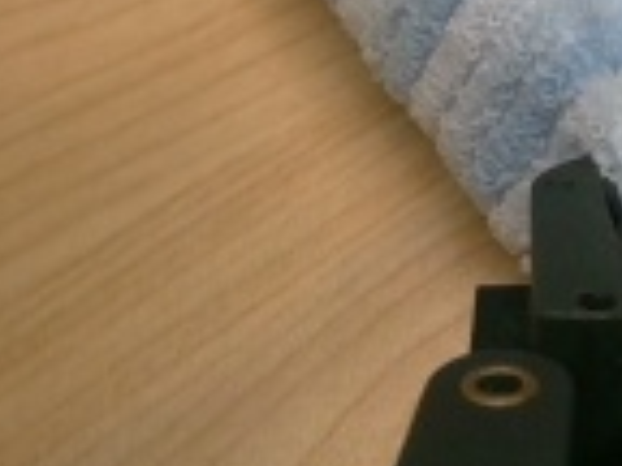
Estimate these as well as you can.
Estimate, in the real 3D scene, the distance from the spot at [252, 110] to the spot at [386, 161]. Measure in cm.
Around 2.0 centimetres.
From where this photo was taken, how far away is the spot at [140, 265] in cm?
It's 12.4 centimetres away.
what depth is the spot at [218, 338] at
Measure in cm.
Roughly 11.8 centimetres from the viewpoint.
Is the gap between the camera and the spot at [252, 110] smaller than 6 centimetres? (yes/no)
no
